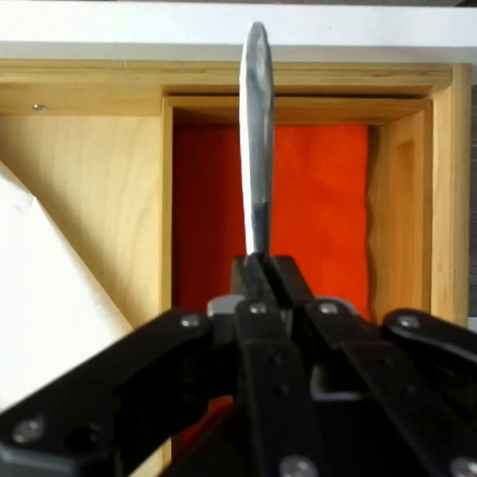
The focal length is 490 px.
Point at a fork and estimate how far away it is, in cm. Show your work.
Location: (257, 133)
Endpoints: (240, 137), (273, 137)
Apparent size = 273 − 240 = 33 px
True size ≈ 1.1 cm
Depth = focal length × true size / apparent size = 490 × 1.1 / 33 = 16.3 cm
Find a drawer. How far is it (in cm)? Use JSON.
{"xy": [451, 199], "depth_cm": 25.9}
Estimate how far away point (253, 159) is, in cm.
15.9
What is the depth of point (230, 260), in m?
0.325
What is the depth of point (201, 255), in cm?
32.4
